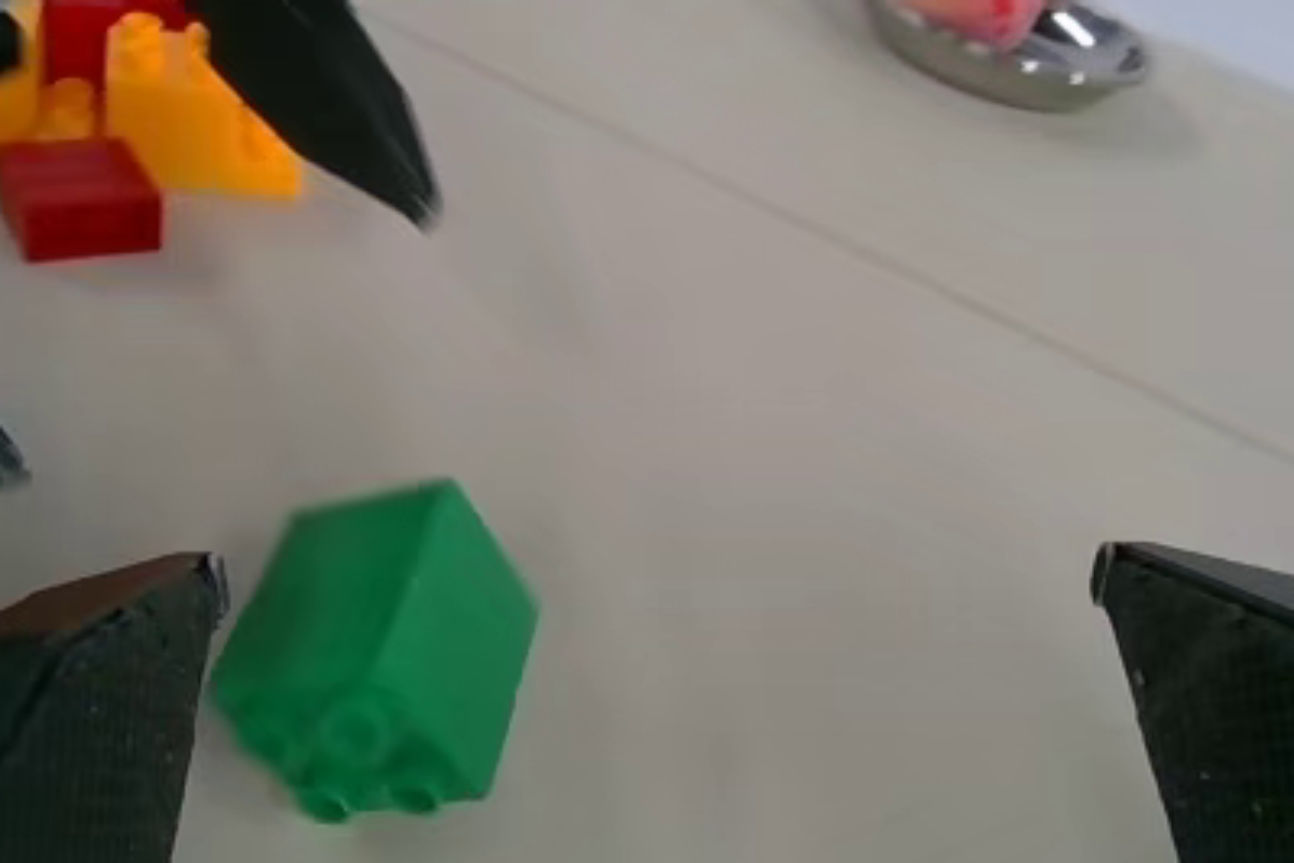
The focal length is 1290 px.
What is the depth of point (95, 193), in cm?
28.3
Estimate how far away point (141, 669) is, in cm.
8.4
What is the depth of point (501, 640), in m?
0.206
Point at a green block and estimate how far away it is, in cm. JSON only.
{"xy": [371, 669], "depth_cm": 17.3}
